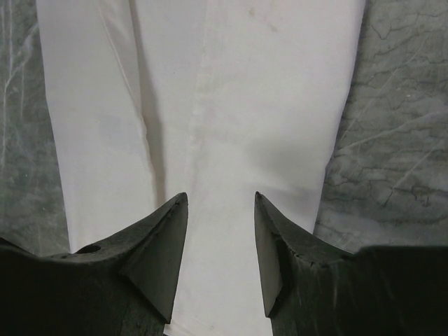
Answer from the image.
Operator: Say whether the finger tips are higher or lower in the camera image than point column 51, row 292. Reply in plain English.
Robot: In the camera image, the finger tips appear higher than point column 51, row 292.
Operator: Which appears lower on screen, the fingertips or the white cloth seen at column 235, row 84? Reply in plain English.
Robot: In the photo, the fingertips appear lower than the white cloth seen at column 235, row 84.
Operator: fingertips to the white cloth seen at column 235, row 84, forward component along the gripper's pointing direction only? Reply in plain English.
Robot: Only counting the approach direction, the white cloth seen at column 235, row 84 is forward of the fingertip plane by 3.1 inches.
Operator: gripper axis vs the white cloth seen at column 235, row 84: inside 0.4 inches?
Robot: Nope.
